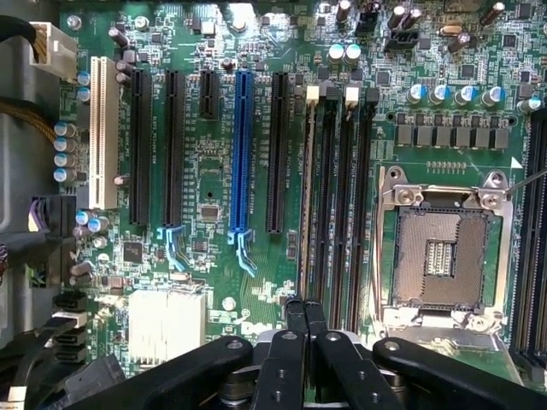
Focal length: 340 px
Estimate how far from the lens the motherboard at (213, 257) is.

About 20.3 cm.

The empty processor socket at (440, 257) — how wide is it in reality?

About 4.7 cm.

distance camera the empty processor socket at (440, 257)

About 19.2 cm.

